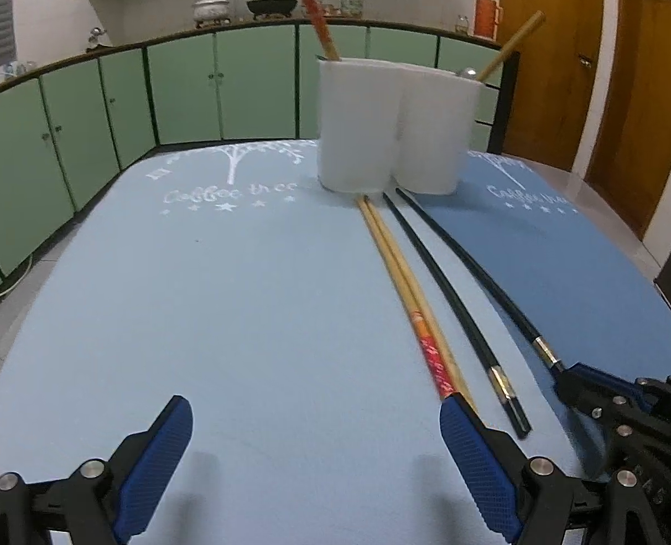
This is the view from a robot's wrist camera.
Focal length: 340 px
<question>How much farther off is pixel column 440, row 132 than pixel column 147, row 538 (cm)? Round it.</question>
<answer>20</answer>
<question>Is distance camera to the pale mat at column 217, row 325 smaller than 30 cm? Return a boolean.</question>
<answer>true</answer>
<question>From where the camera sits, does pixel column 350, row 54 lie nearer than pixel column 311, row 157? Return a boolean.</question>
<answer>false</answer>
